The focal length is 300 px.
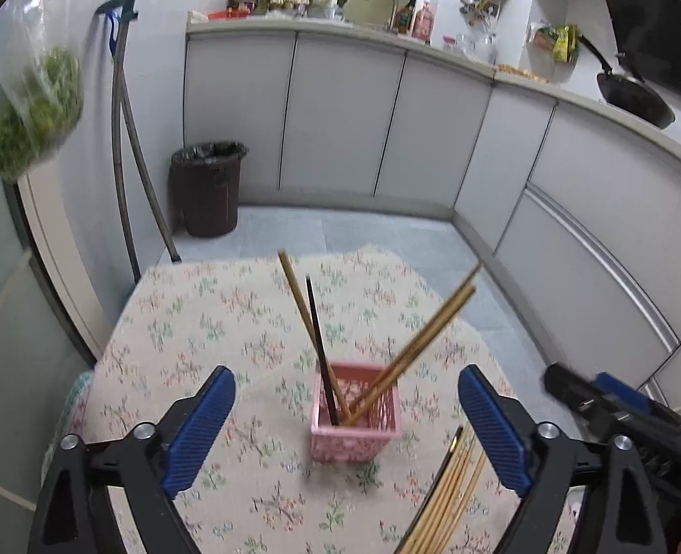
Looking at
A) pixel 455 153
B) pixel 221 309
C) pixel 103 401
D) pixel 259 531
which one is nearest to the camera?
pixel 259 531

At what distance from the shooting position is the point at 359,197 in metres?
1.284

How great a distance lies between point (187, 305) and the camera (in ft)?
1.382

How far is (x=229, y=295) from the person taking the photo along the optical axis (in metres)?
0.446

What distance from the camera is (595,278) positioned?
0.596 metres

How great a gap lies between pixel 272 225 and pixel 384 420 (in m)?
0.992

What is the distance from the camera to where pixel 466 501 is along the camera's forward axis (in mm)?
251

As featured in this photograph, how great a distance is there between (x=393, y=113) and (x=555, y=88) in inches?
24.88

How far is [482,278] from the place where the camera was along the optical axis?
1090mm

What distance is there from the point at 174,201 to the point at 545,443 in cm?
120.3

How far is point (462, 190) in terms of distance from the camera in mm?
1276

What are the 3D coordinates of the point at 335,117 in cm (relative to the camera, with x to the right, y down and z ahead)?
(-2.4, -61.1, 103.2)

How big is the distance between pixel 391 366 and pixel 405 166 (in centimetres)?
111.6

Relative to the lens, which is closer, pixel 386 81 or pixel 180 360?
pixel 180 360

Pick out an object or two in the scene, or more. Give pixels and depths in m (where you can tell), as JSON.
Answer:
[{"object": "black bin", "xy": [207, 186], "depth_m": 0.883}, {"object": "mop", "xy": [118, 166], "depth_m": 0.447}, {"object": "floral tablecloth", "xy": [232, 341], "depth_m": 0.386}, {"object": "pink lattice basket", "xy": [361, 428]}]

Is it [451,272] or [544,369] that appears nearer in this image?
[544,369]

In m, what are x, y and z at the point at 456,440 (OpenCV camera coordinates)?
(0.146, 0.205, 0.317)

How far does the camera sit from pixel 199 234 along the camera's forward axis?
1008 mm
